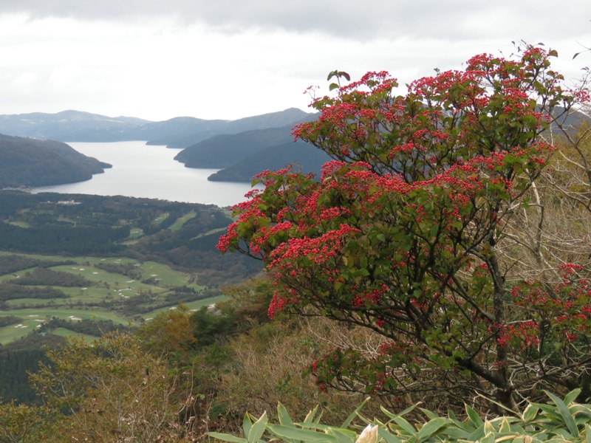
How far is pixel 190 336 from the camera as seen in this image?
2533 cm

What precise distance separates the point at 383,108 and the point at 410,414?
10.9 feet

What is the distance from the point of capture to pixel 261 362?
14.6 m

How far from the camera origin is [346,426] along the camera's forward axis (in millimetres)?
2643

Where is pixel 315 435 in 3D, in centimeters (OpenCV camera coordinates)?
(9, 90, 226)

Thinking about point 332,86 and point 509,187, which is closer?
point 509,187

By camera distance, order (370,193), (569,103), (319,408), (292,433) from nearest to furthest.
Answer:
(292,433), (370,193), (569,103), (319,408)

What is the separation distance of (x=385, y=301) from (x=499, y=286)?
1.11 metres

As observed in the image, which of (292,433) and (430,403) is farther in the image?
(430,403)

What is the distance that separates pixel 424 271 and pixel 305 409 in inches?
232

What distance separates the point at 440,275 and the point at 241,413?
8.41m

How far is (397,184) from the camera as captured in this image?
11.9ft

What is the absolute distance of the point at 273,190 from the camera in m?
4.61

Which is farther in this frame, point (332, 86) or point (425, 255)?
point (332, 86)

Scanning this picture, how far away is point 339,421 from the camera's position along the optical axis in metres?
7.98

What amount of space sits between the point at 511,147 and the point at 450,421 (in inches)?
111

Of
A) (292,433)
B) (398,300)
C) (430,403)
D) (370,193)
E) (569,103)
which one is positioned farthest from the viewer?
(430,403)

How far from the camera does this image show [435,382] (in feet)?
18.1

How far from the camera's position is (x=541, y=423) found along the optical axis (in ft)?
8.68

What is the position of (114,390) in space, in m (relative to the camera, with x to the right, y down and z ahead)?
(-3.33, 3.11, 9.94)

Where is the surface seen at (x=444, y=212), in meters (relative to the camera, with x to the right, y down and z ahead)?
(1.00, -0.06, 3.61)

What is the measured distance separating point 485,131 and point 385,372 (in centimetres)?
231

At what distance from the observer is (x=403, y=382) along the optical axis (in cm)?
559
